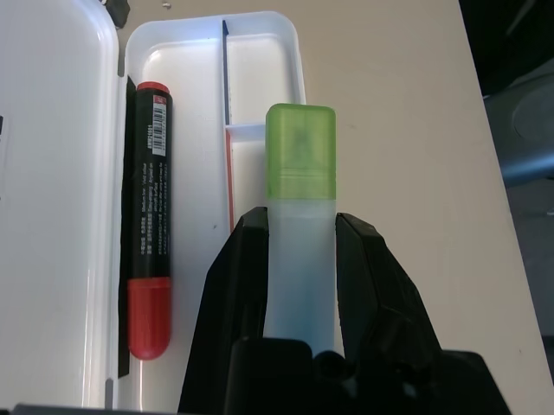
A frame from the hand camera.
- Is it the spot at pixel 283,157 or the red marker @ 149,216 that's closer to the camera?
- The spot at pixel 283,157
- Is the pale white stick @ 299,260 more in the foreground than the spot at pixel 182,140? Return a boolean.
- True
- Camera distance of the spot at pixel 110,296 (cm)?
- 14.1 cm
